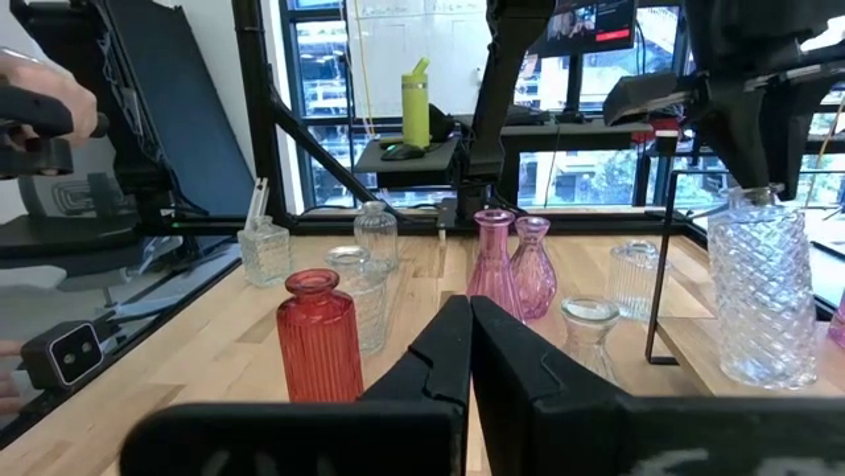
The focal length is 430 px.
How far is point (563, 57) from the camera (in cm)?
132.0
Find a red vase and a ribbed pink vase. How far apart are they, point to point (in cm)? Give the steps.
Red vase: at (314, 316), depth ≈ 27.3 cm
Ribbed pink vase: at (491, 283), depth ≈ 38.3 cm
Difference in the image plane ≈ 12.8 cm
Depth difference = 38.3 - 27.3 = 11.0 cm
Total distance = sqrt(difference in the image plane^2 + depth difference^2) = sqrt(12.8^2 + 11.0^2) = 16.9 cm
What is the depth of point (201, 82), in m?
3.132
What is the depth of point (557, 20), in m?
1.290
